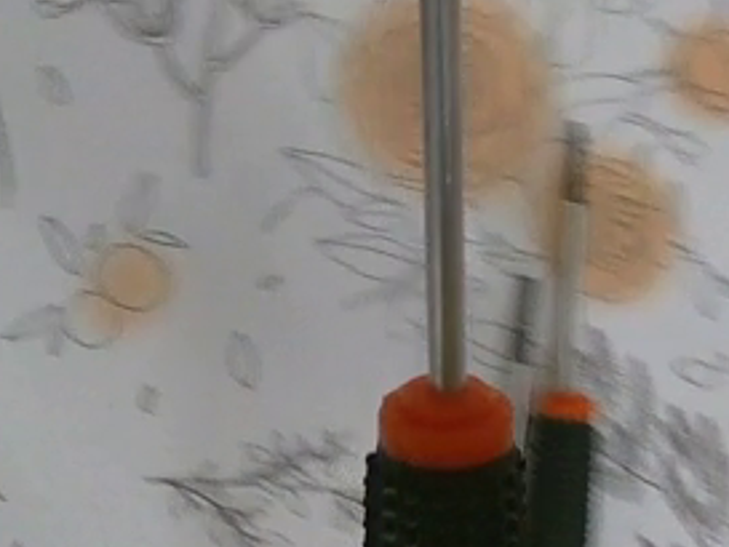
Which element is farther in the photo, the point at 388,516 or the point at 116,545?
the point at 116,545

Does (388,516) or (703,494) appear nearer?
(388,516)

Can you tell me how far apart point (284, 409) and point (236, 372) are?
0.44 inches

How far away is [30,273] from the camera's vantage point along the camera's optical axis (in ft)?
0.601

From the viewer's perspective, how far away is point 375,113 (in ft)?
0.622

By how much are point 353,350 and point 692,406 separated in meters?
0.069

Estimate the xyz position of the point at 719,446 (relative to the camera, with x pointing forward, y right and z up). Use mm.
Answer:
(203, 71, -35)

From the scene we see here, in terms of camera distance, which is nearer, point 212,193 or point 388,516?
point 388,516

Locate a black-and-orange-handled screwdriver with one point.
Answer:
(436, 148)

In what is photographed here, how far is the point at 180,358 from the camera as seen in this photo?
18.7cm

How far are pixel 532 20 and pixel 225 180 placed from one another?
0.211 ft

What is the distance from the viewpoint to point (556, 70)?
0.637 ft

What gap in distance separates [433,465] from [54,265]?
12.0 centimetres

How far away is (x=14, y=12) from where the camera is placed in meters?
0.180

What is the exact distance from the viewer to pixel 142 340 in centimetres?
18.6

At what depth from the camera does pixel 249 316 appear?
0.189 metres

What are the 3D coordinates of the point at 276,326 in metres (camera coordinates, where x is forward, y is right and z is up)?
(0.189, -0.016, -0.010)

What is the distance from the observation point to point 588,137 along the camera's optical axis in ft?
0.642
